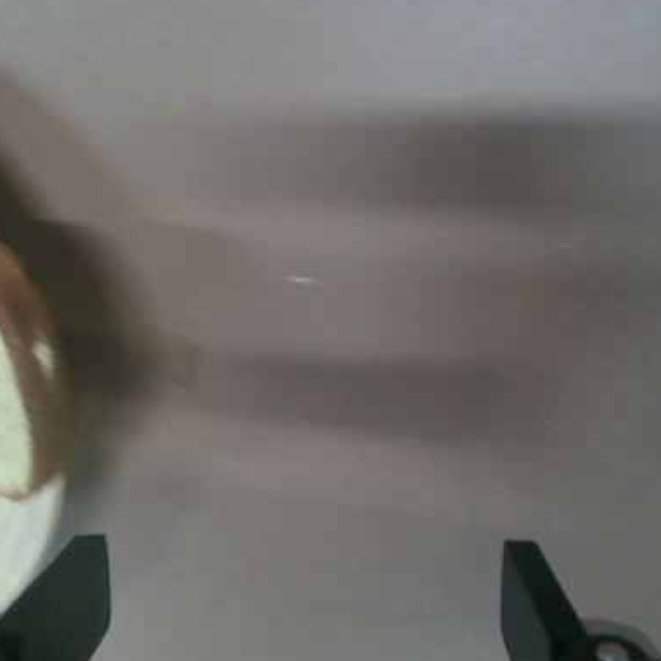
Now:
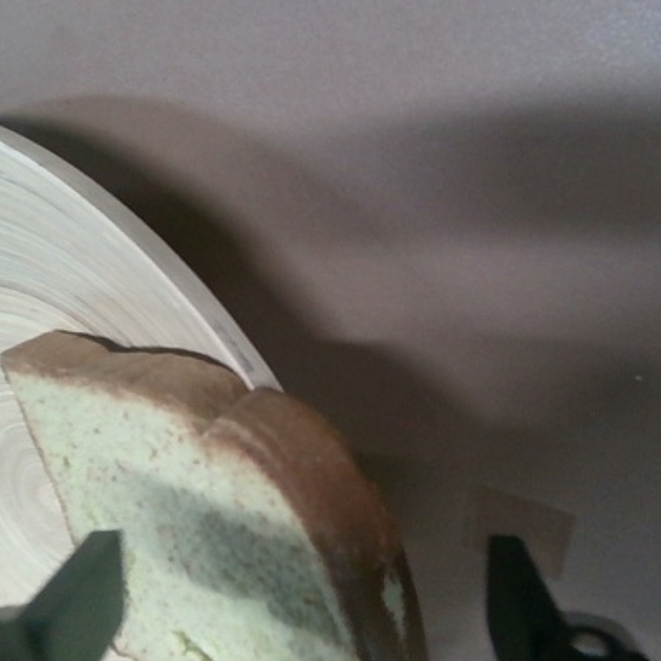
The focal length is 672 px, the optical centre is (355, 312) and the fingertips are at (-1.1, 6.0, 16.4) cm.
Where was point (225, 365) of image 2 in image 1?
out of view
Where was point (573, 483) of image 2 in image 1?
[200, 322]
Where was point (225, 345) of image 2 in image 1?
out of view
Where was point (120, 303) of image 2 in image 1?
out of view
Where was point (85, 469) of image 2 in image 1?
out of view
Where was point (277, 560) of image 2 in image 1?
out of view
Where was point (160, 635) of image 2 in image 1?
out of view
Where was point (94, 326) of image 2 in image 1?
out of view
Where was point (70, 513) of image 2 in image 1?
out of view
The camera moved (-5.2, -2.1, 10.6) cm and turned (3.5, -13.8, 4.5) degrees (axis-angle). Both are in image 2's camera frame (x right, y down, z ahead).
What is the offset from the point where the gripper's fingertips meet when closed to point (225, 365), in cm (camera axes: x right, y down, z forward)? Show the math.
Same point in image 1: out of view, so can't triangulate
Depth by eye ≈ 15.6 cm
Right of the camera = (x - centre x) × depth / focal length = (225 - 355) × 15.6 / 672 = -3.0 cm
Down from the camera = (y - centre y) × depth / focal length = (365 - 312) × 15.6 / 672 = 1.2 cm
From the fingertips = (right, down, depth) - fingertips = (-3.0, 1.2, 15.6) - (-1.1, 6.0, 16.4) = (-1.9, -4.8, -0.8) cm
Between the fingers? no
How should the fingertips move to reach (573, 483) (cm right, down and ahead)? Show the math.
Same point in image 1: (200, 322)
Lens distortion: small
With the camera's turn undone = (200, 322) rotated by (-3.5, 13.8, -4.5) degrees = (367, 368)
Parallax in x = 367 - 573 = -206 px
Pixels from centre = 367 - 355 = 12 px
Depth = (focal length × move right - pixels from centre × move ahead) / parallax = (672 × (-5.2) - 12 × 10.6) / (-206) = (-3494.4 - 127.2) / (-206) = -3621.6 / (-206) = 17.6 cm
Right of the camera = (x - centre x) × depth / focal length = (573 - 355) × 17.6 / 672 = 5.7 cm
Down from the camera = (y - centre y) × depth / focal length = (483 - 312) × 17.6 / 672 = 4.5 cm
From the fingertips = (right, down, depth) - fingertips = (5.7, 4.5, 17.6) - (-1.1, 6.0, 16.4) = (6.8, -1.5, 1.2) cm
Between the fingers? no
